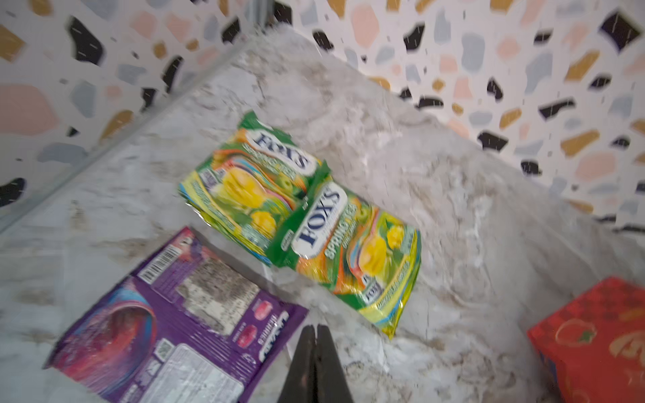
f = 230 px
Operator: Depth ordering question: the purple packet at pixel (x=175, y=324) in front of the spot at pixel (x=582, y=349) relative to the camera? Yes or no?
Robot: Yes
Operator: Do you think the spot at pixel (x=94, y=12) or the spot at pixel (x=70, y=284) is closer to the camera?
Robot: The spot at pixel (x=70, y=284) is in front.
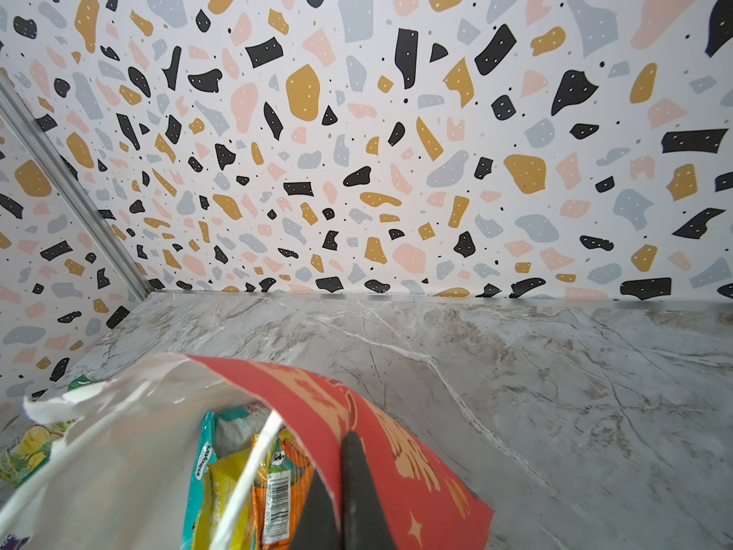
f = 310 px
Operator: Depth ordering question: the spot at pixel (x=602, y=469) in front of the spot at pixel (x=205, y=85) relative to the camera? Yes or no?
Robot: Yes
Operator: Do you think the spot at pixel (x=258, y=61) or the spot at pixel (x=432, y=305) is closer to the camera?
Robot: The spot at pixel (x=258, y=61) is in front.
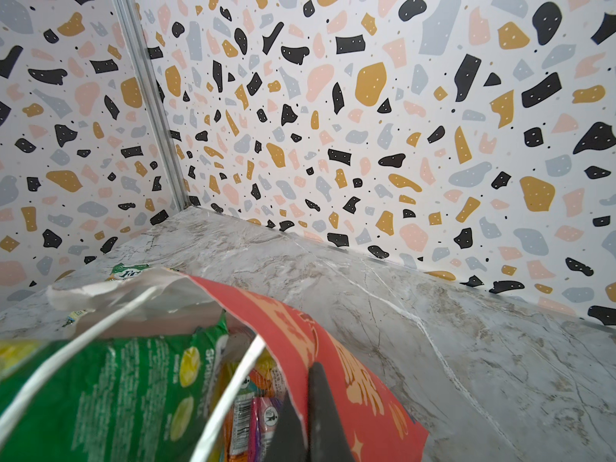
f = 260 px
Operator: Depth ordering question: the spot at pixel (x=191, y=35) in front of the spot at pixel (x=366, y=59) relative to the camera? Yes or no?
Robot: No
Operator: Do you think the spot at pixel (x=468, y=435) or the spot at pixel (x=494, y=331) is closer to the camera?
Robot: The spot at pixel (x=468, y=435) is in front.
